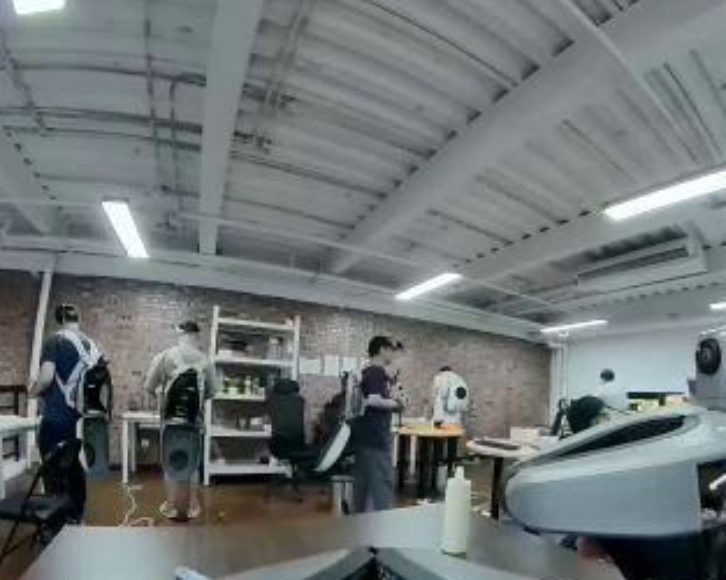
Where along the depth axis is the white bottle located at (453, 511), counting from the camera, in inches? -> 26.8
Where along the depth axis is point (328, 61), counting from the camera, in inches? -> 78.9
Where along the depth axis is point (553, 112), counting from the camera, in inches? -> 72.2
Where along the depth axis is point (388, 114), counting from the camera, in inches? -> 95.7
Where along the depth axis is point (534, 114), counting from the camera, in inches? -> 74.3
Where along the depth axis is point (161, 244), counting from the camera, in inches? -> 174.7
